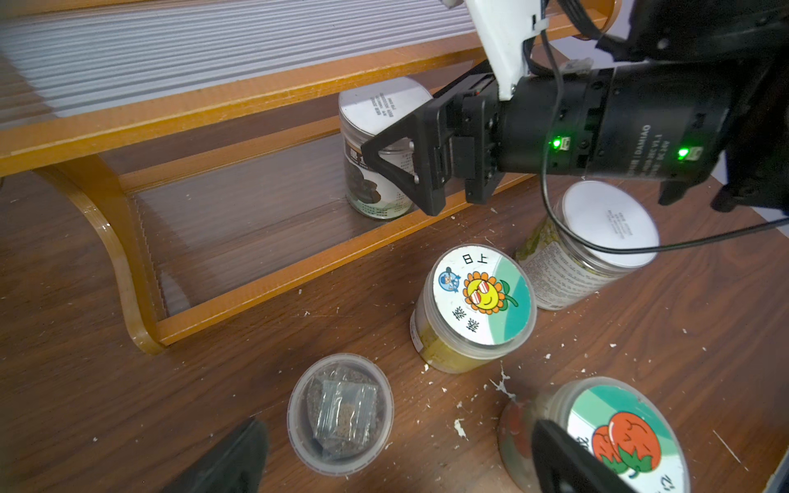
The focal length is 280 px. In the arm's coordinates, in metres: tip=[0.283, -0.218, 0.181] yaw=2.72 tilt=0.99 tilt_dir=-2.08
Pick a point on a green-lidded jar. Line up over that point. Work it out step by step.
Green-lidded jar: pixel (606, 415)
Where the gripper would land: (374, 429)
Gap right in the image ~ 0.148 m
Gap up in the image ~ 0.007 m
Image right, in the arm's axes = (cos(yaw), sin(yaw)) = (cos(2.72), sin(2.72)) = (-0.912, 0.409)
Image up, in the arm's axes = (-sin(yaw), cos(yaw)) = (-0.409, -0.912)
Move = gap right * image right + gap up * image up = 0.148 * (-0.912, 0.409) + 0.007 * (-0.409, -0.912) = (-0.138, 0.054) m
Target = tip + move = (0.283, -0.218) + (-0.138, 0.054) = (0.145, -0.164) m
Length of the move = sqrt((-0.138)**2 + 0.054**2) = 0.148 m
Already lined up (within 0.02 m)? 0.148 >= 0.02, so no
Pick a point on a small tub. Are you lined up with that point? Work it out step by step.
Small tub: pixel (475, 314)
Where the gripper would land: (374, 429)
Gap right in the image ~ 0.069 m
Gap up in the image ~ 0.067 m
Image right, in the arm's axes = (cos(yaw), sin(yaw)) = (cos(2.72), sin(2.72)) = (-0.912, 0.409)
Image up, in the arm's axes = (-sin(yaw), cos(yaw)) = (-0.409, -0.912)
Move = gap right * image right + gap up * image up = 0.069 * (-0.912, 0.409) + 0.067 * (-0.409, -0.912) = (-0.090, -0.033) m
Target = tip + move = (0.283, -0.218) + (-0.090, -0.033) = (0.193, -0.251) m
Length of the move = sqrt((-0.090)**2 + (-0.033)**2) = 0.096 m
Lined up (within 0.02 m)? 0.096 >= 0.02, so no
